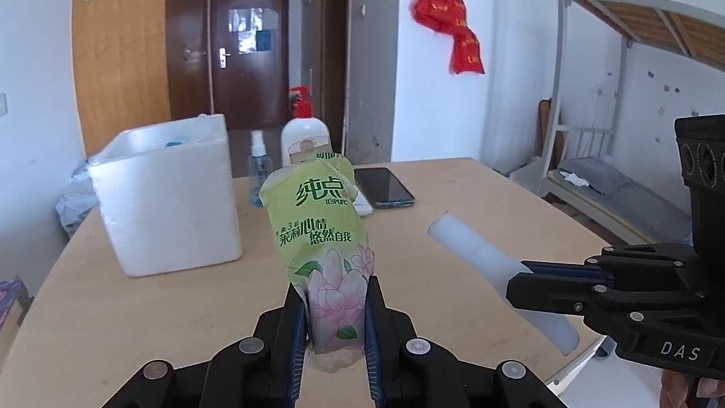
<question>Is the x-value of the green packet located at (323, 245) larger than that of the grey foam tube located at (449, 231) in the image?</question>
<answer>no</answer>
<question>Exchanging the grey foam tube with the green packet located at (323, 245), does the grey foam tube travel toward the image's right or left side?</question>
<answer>left</answer>
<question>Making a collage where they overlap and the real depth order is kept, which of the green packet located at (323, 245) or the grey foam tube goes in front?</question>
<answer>the green packet</answer>
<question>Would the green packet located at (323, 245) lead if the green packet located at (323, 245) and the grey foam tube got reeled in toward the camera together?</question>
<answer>yes</answer>
